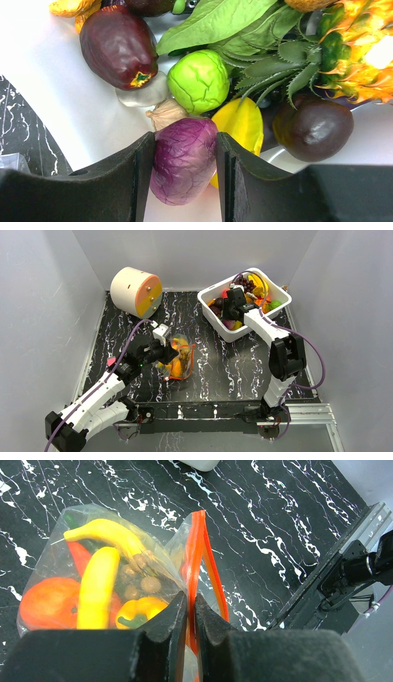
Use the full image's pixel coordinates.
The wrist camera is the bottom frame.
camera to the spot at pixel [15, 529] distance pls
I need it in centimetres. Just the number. 28.4
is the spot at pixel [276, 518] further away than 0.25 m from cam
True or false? True.
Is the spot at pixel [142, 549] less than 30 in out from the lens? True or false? True.
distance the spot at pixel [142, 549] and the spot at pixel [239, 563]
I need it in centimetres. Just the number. 18.8
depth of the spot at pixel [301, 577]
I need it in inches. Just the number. 16.6
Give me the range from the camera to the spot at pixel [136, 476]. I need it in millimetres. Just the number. 361
